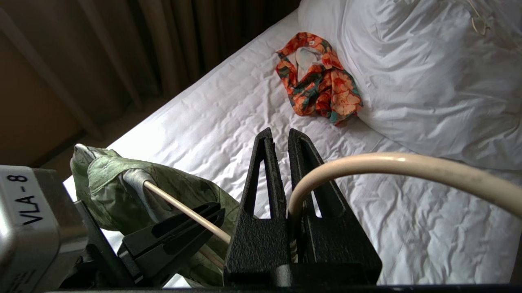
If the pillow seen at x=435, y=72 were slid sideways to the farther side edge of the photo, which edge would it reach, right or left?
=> left
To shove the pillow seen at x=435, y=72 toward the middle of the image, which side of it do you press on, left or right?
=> right
